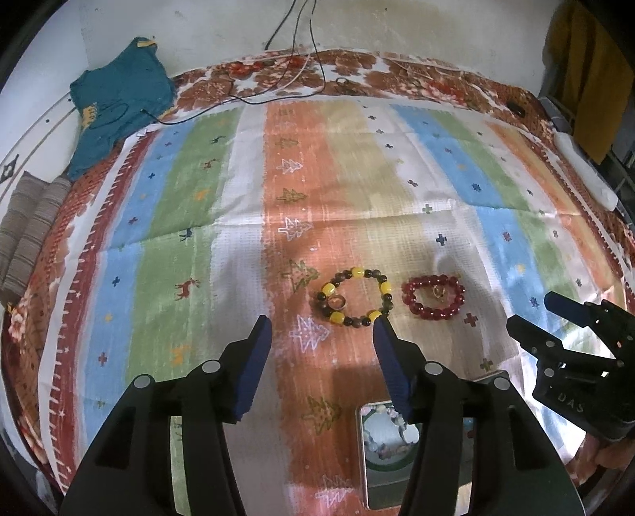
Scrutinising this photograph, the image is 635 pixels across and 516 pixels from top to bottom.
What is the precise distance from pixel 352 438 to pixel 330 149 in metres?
0.42

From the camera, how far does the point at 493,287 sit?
0.27 meters

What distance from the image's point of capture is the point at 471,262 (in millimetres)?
286

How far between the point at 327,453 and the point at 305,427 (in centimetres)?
3.3

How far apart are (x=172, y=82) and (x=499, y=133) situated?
110.7 cm

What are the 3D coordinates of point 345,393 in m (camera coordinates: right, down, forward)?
(0.023, 0.127, 0.210)

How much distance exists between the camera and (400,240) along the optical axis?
30.3 centimetres

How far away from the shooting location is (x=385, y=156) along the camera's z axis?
0.40 meters

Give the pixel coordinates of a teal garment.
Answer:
[119,99]

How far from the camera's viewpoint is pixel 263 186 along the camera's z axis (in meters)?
0.35

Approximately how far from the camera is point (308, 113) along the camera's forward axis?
18.51 inches

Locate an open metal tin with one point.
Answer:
(362, 457)

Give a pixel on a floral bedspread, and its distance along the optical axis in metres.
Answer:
(357,68), 0.621 metres

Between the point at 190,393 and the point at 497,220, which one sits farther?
the point at 497,220

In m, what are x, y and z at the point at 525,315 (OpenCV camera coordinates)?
(0.284, 0.075, 0.246)

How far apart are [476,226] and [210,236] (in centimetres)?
38.0

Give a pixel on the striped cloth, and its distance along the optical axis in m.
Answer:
(191,199), 0.333 m

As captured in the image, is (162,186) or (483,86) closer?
(162,186)

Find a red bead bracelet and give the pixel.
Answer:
(433, 316)

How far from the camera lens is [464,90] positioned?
618 millimetres

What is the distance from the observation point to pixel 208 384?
6.7cm

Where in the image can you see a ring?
(337, 303)

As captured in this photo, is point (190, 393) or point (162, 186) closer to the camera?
point (190, 393)
